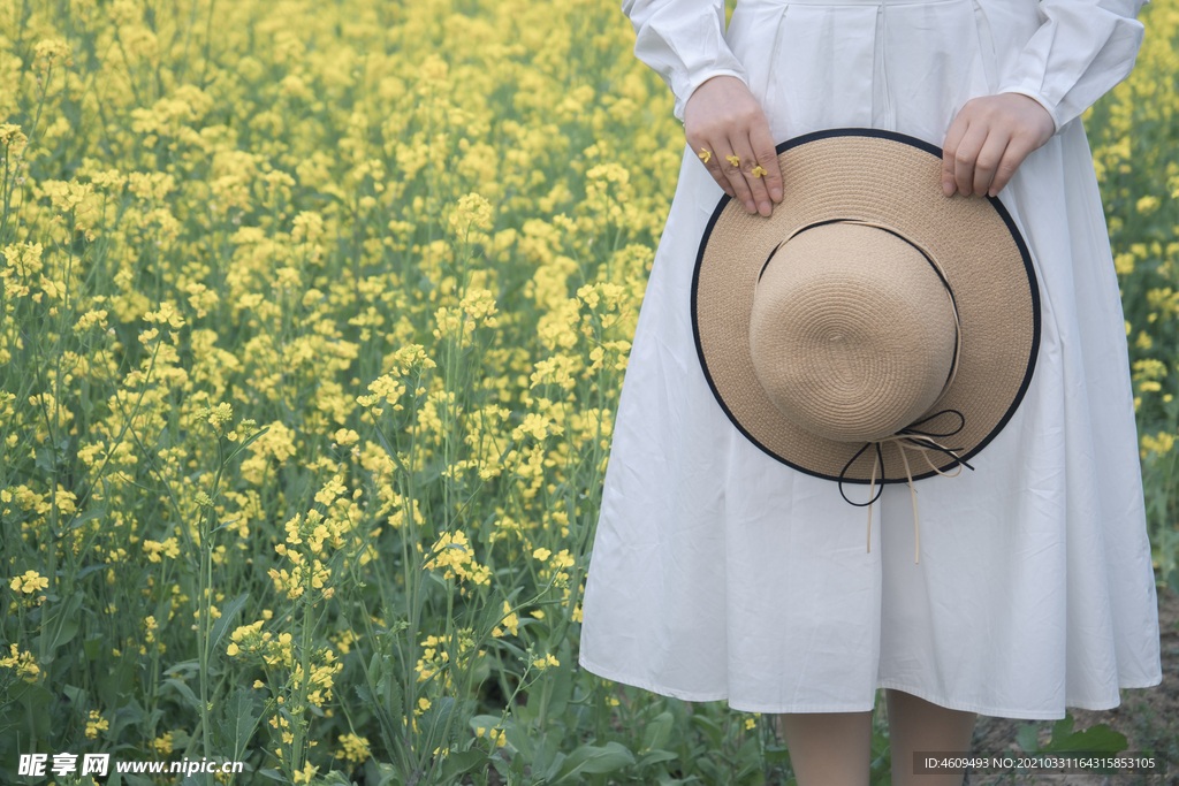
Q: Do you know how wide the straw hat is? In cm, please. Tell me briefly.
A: roughly 36 cm
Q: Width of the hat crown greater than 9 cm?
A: yes
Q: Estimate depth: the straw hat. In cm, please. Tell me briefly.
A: Close to 149 cm.
